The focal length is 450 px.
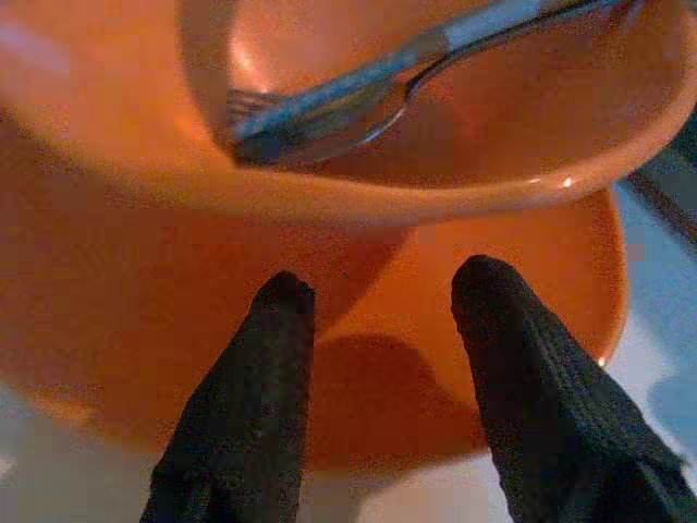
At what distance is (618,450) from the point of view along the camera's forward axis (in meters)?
0.056

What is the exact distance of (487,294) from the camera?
3.32 inches

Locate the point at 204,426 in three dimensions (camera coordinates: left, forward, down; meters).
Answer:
(0.020, 0.061, 0.022)

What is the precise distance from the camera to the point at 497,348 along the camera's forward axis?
78 millimetres

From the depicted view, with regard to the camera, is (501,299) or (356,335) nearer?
(501,299)

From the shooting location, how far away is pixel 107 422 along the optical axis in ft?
0.281

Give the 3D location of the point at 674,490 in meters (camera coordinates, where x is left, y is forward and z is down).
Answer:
(-0.038, 0.052, 0.027)

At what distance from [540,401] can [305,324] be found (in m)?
0.043

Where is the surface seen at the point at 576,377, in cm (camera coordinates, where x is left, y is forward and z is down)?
(-3.2, 6.3, 1.6)

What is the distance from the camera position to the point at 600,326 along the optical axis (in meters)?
0.120

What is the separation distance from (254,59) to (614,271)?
5.42 inches

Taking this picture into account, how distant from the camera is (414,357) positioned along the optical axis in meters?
0.108

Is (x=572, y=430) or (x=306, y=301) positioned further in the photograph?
(x=306, y=301)

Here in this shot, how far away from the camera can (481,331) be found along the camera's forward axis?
0.276 feet

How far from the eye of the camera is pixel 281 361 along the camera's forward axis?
7.2 centimetres

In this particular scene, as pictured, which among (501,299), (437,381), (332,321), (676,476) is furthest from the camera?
(332,321)

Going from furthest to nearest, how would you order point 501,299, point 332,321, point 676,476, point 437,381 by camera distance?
1. point 332,321
2. point 437,381
3. point 501,299
4. point 676,476

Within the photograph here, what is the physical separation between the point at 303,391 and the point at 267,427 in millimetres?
14

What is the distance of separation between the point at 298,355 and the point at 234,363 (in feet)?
0.040

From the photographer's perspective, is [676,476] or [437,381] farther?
[437,381]

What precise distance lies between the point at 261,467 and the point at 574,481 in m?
0.042

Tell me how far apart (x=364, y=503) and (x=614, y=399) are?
0.052 metres

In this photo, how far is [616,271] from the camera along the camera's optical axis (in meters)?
0.130
